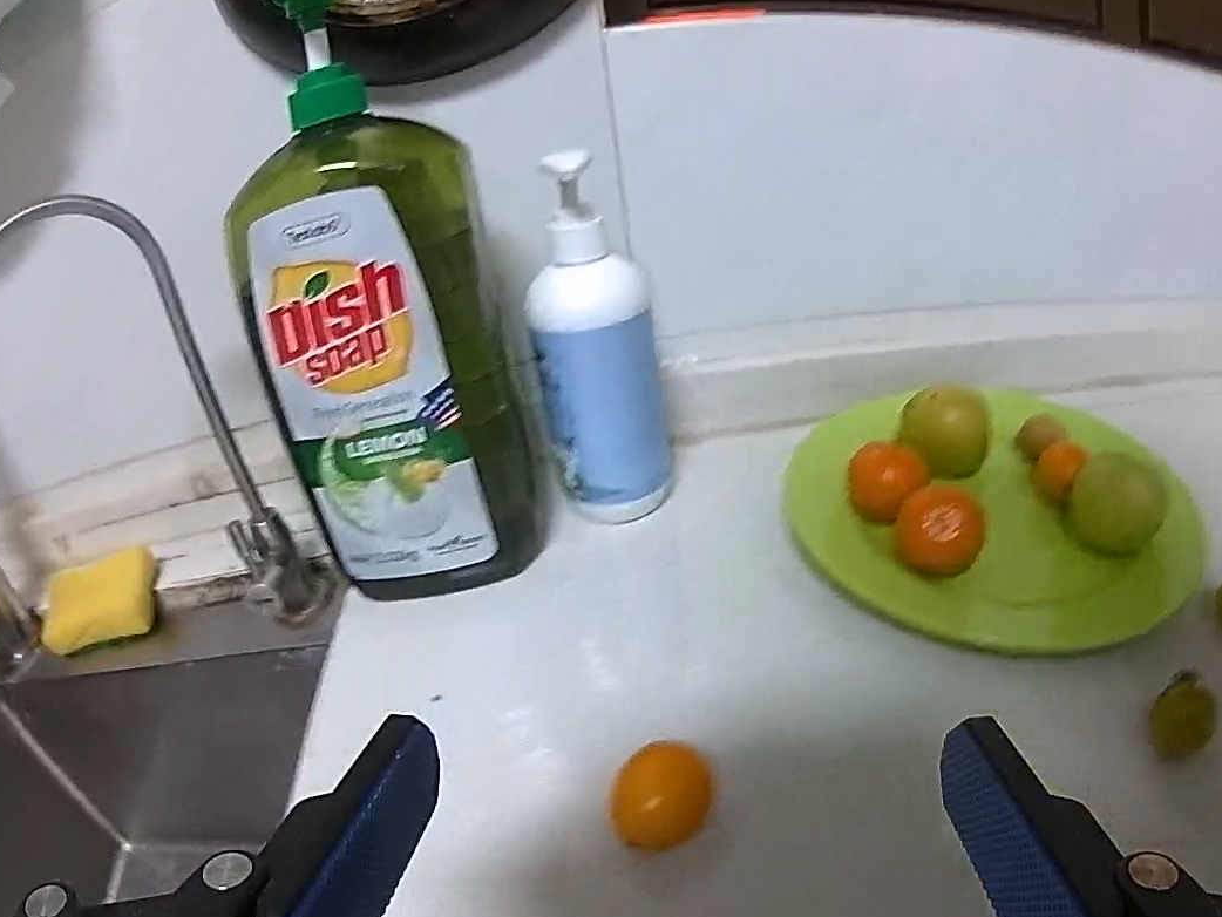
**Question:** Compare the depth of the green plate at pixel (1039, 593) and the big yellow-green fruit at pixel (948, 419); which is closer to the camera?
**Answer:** green plate

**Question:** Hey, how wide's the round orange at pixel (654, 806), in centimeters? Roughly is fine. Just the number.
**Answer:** 3

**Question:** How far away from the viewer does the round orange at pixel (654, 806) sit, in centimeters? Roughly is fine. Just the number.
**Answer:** 21

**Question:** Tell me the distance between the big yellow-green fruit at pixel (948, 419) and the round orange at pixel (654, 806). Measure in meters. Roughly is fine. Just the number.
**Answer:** 0.25

